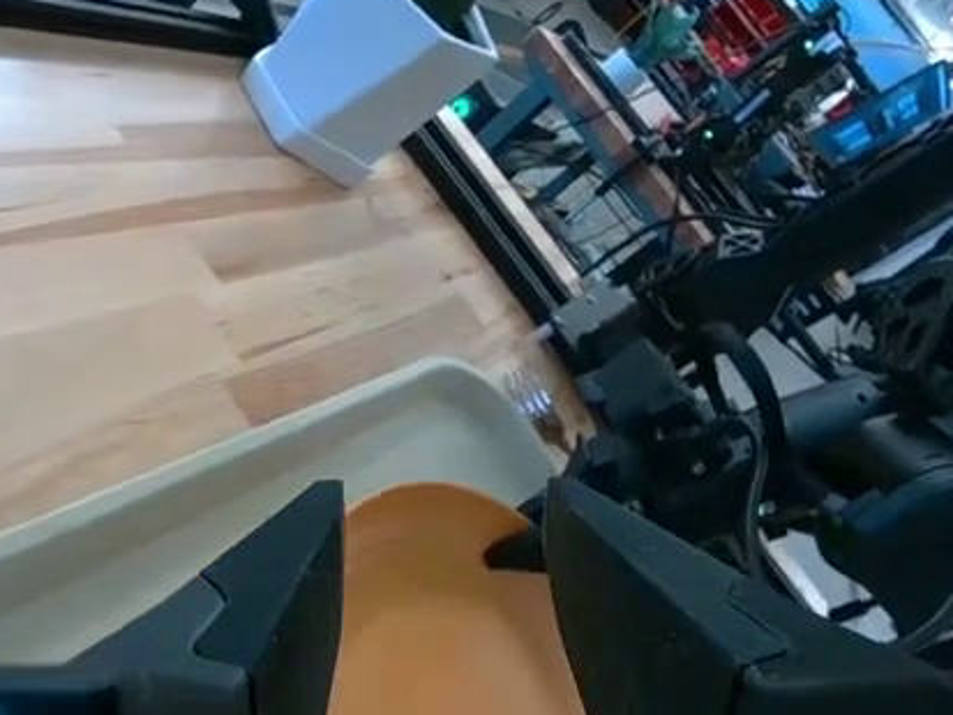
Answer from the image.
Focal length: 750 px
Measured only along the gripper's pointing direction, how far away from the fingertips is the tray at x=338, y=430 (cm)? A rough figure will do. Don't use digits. Twenty-seven centimetres
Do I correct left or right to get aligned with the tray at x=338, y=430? Left
